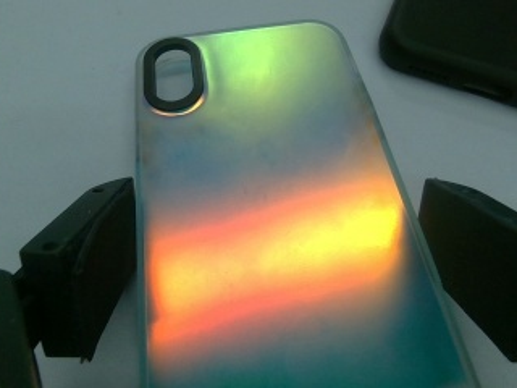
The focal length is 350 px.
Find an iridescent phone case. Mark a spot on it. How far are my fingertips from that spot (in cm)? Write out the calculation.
Where the fingertips would meet: pixel (272, 200), depth: about 11.2 cm
Iridescent phone case: pixel (278, 235), depth: about 8.3 cm
Forward = object depth - fingertip depth = 8.3 - 11.2 = -2.9 cm
Right of the fingertips: about -0.1 cm
Down from the fingertips: about 0.8 cm
Total distance = sqrt(forward^2 + right^2 + down^2) = sqrt((-2.9)^2 + (-0.1)^2 + 0.8^2) = 3.0 cm
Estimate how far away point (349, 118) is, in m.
0.098
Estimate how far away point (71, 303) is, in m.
0.063
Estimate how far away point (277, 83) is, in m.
0.104
